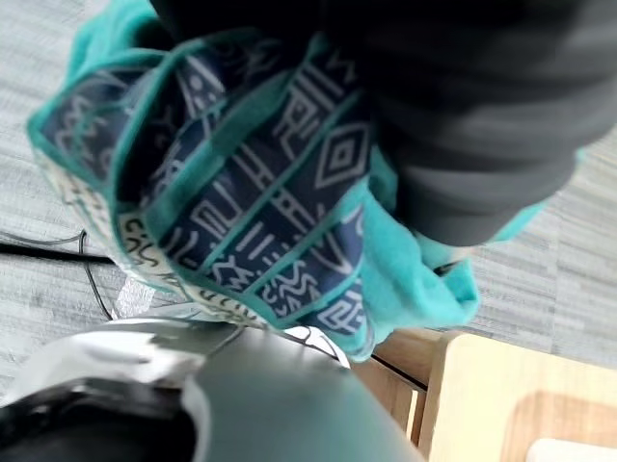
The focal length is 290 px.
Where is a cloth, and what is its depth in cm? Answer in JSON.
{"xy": [219, 159], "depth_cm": 6.0}
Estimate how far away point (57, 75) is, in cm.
66.5
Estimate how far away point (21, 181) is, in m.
0.628
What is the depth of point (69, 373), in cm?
6.6
